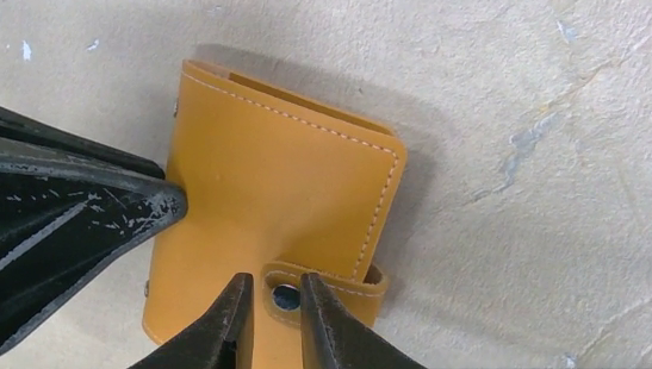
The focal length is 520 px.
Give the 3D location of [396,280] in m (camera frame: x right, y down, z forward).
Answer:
(0.022, 0.031, 0.164)

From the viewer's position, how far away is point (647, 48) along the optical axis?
0.422 feet

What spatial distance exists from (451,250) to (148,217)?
9.3 cm

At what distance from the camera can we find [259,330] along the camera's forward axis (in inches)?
6.42

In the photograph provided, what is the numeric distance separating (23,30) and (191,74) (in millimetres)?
96

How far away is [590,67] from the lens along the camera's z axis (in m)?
0.134

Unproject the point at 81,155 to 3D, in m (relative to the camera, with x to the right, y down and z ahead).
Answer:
(-0.074, -0.009, 0.151)

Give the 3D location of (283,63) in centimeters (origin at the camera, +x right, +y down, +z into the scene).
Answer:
(-1.4, -3.7, 16.3)

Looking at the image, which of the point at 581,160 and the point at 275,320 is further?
the point at 275,320

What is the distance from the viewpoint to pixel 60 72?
19.8 cm

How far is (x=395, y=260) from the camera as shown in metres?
0.163

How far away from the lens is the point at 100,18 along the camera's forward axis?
0.185m

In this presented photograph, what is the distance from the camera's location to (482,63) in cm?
14.2

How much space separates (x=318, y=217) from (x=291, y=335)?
4.3 cm

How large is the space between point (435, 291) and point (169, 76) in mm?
114

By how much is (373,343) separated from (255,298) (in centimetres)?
7.7

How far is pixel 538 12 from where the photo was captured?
0.135m

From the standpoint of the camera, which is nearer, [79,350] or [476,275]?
[476,275]

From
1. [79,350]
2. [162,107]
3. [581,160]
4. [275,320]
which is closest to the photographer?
[581,160]

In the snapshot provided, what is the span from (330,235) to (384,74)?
48mm

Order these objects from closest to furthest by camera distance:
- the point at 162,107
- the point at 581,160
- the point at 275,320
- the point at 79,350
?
the point at 581,160 < the point at 275,320 < the point at 162,107 < the point at 79,350

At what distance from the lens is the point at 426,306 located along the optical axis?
16.3cm
